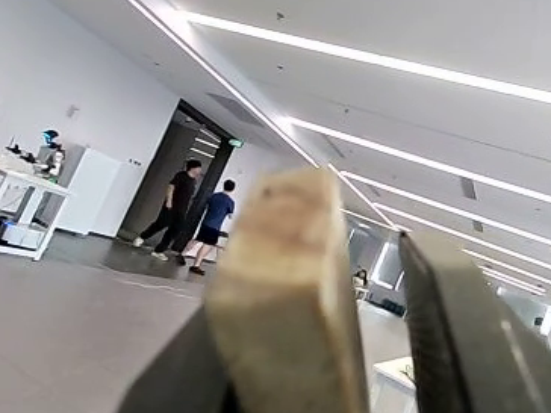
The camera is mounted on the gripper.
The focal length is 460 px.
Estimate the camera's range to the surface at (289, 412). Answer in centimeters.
approximately 6.0 cm
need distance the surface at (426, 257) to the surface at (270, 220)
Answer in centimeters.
approximately 2.8 cm
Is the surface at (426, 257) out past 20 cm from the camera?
nope
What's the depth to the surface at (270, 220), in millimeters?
approximately 67 mm
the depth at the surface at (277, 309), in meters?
approximately 0.055 m
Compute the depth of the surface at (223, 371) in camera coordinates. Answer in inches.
approximately 2.3 in
